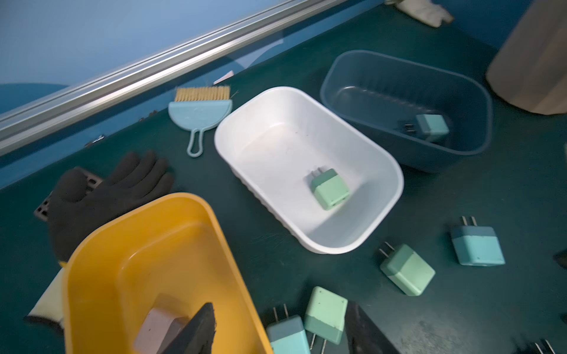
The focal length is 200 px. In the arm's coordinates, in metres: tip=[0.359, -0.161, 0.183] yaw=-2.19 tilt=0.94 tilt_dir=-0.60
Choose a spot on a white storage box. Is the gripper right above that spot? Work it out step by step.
White storage box: at (282, 137)
Where the gripper would land: (283, 299)
Offset right in the picture: about 0.001 m
Offset up in the picture: about 0.233 m
Picture right, in the arm's axes = (cos(yaw), sin(yaw)) = (cos(-2.19), sin(-2.19)) = (-0.580, -0.814)
Picture up, in the arm's axes = (-sin(yaw), cos(yaw)) = (0.814, -0.580)
Move = offset right * picture right + offset up * picture up = 0.001 * (-0.580, -0.814) + 0.233 * (0.814, -0.580) = (0.189, -0.136) m
New position = tip + move = (0.359, -0.161) + (0.189, -0.136) = (0.548, -0.297) m
Length of the move = sqrt(0.189^2 + (-0.136)^2) = 0.233 m
Lined up (within 0.02 m)? 0.233 >= 0.02, so no
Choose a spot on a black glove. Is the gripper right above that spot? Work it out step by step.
Black glove: at (138, 182)
Where the gripper would land: (283, 299)
Offset right in the picture: about -0.212 m
Offset up in the picture: about 0.145 m
Picture right, in the arm's axes = (cos(yaw), sin(yaw)) = (cos(-2.19), sin(-2.19)) = (-0.580, -0.814)
Picture up, in the arm's axes = (-sin(yaw), cos(yaw)) = (0.814, -0.580)
Move = offset right * picture right + offset up * picture up = -0.212 * (-0.580, -0.814) + 0.145 * (0.814, -0.580) = (0.241, 0.088) m
New position = tip + move = (0.359, -0.161) + (0.241, 0.088) = (0.600, -0.073) m
Length of the move = sqrt(0.241^2 + 0.088^2) = 0.257 m
Lined up (within 0.02 m)? 0.257 >= 0.02, so no
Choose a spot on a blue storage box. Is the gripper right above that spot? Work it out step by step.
Blue storage box: at (379, 89)
Where the gripper would land: (283, 299)
Offset right in the picture: about 0.188 m
Offset up in the picture: about 0.336 m
Picture right, in the arm's axes = (cos(yaw), sin(yaw)) = (cos(-2.19), sin(-2.19)) = (-0.580, -0.814)
Picture up, in the arm's axes = (-sin(yaw), cos(yaw)) = (0.814, -0.580)
Move = offset right * picture right + offset up * picture up = 0.188 * (-0.580, -0.814) + 0.336 * (0.814, -0.580) = (0.164, -0.348) m
New position = tip + move = (0.359, -0.161) + (0.164, -0.348) = (0.523, -0.509) m
Length of the move = sqrt(0.164^2 + (-0.348)^2) = 0.385 m
Lined up (within 0.02 m)? 0.385 >= 0.02, so no
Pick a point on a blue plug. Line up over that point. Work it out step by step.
Blue plug: at (475, 240)
Where the gripper would land: (283, 299)
Offset right in the picture: about 0.244 m
Offset up in the picture: about 0.062 m
Picture right, in the arm's axes = (cos(yaw), sin(yaw)) = (cos(-2.19), sin(-2.19)) = (-0.580, -0.814)
Picture up, in the arm's axes = (-sin(yaw), cos(yaw)) = (0.814, -0.580)
Move = offset right * picture right + offset up * picture up = 0.244 * (-0.580, -0.814) + 0.062 * (0.814, -0.580) = (-0.091, -0.235) m
New position = tip + move = (0.359, -0.161) + (-0.091, -0.235) = (0.268, -0.396) m
Length of the move = sqrt((-0.091)^2 + (-0.235)^2) = 0.252 m
Lined up before the move (within 0.02 m)? 0.252 >= 0.02, so no
